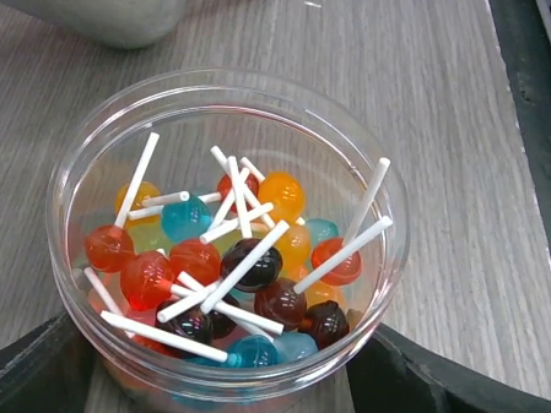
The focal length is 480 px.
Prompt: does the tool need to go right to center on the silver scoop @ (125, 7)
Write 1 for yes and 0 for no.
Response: 0

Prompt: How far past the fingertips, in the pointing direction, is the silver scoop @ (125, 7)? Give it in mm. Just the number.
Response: 113

